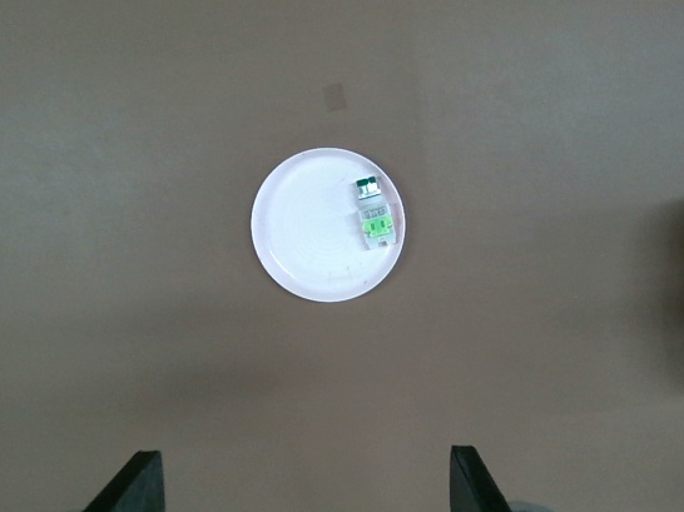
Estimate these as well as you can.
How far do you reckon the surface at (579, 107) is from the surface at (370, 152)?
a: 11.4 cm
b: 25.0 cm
b
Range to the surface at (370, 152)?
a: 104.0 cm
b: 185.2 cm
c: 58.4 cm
c
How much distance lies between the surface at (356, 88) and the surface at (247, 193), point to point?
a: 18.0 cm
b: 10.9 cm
a
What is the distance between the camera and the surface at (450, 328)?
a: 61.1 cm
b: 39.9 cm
a
